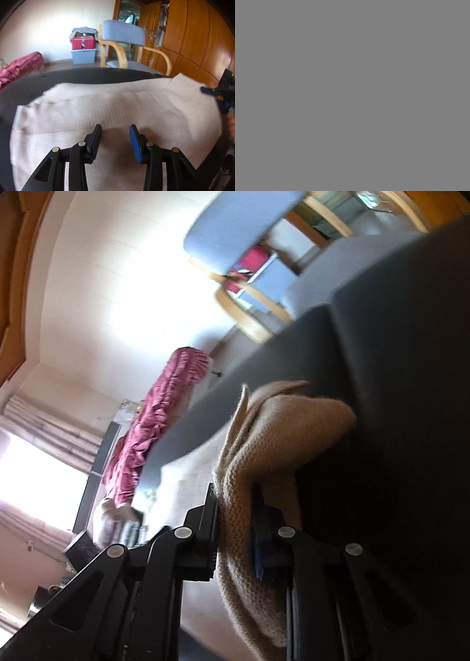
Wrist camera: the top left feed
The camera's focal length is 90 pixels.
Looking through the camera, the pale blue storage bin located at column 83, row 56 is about 1720 mm away.
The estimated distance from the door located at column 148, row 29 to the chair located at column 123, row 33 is 1618 mm.
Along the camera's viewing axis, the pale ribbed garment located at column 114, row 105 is 155 mm out.
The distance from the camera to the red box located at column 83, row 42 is 1479 mm.
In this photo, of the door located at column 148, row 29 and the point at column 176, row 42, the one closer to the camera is the point at column 176, row 42.
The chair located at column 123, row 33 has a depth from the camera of 631 mm.
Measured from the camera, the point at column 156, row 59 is 1360 mm away.
